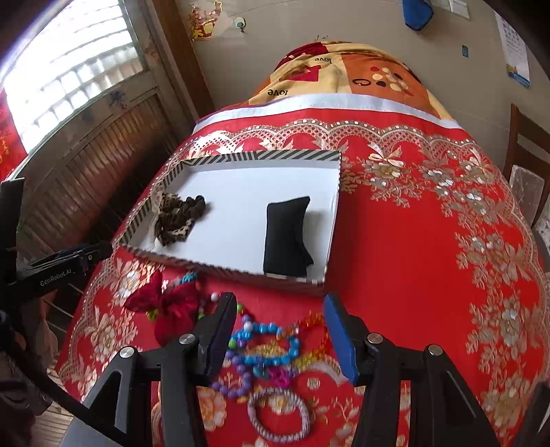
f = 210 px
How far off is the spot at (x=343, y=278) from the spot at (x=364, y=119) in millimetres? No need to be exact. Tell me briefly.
Looks like 345 mm.
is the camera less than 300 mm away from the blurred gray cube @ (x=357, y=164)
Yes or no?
The camera can't see the blurred gray cube from here.
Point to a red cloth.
(x=413, y=248)
